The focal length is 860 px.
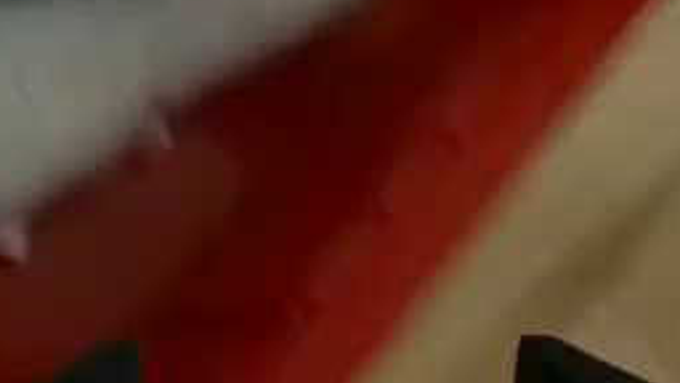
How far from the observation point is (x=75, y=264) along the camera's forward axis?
345 mm

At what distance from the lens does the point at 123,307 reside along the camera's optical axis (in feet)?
1.14

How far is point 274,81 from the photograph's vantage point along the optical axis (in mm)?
388

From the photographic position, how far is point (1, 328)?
33.1cm

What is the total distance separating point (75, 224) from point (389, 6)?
17.7cm

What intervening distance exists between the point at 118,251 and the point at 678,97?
375 millimetres

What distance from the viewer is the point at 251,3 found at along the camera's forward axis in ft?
1.14

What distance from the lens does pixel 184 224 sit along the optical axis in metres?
0.36

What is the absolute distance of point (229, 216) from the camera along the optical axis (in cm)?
36.7

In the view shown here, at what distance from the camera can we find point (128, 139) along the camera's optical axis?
0.34m

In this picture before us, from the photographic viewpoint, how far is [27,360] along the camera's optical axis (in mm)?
331

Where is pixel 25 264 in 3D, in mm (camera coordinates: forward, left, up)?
(338, 128, -30)

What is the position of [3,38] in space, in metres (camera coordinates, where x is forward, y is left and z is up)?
(0.299, 0.119, 0.054)

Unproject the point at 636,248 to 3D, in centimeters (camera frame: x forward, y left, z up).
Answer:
(50.8, -16.9, -3.4)
